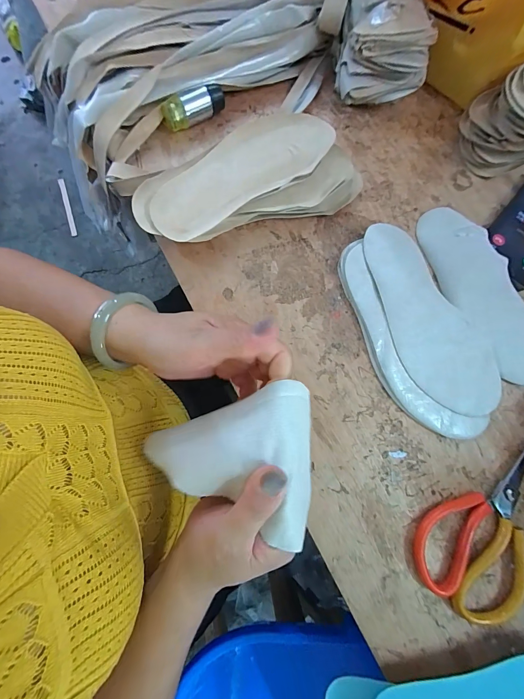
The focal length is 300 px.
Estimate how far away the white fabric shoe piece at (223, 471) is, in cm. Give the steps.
Endpoints: (287, 379), (287, 553)
Real span ≈ 12.6 cm
Span in pixels = 553 - 379 = 174 px
Depth = focal length × real span / span in pixels = 300 × 12.6 / 174 = 21.7 cm
